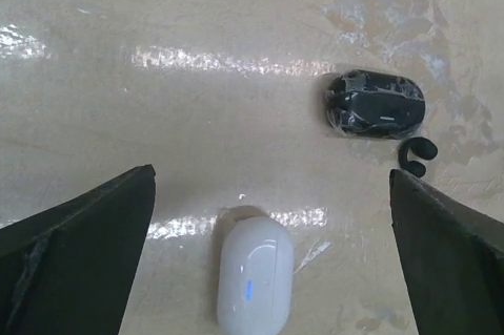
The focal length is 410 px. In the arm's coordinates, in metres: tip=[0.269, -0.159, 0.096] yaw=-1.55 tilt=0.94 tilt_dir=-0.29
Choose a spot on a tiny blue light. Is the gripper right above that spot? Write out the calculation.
Tiny blue light: at (249, 288)
Where the gripper would land: (216, 157)
Gap right in the picture: about 0.013 m
Gap up in the picture: about -0.064 m
Picture right, in the arm's axes = (cos(yaw), sin(yaw)) = (cos(-1.55), sin(-1.55)) = (0.021, -1.000)
Picture up, in the arm's axes = (-sin(yaw), cos(yaw)) = (1.000, 0.021)
Move = gap right * picture right + gap up * picture up = 0.013 * (0.021, -1.000) + (-0.064) * (1.000, 0.021) = (-0.064, -0.014) m
Target = tip + move = (0.269, -0.159) + (-0.064, -0.014) = (0.205, -0.173) m
Distance to move = sqrt((-0.064)^2 + (-0.014)^2) = 0.066 m
Lined up (within 0.02 m)? 0.066 >= 0.02, so no
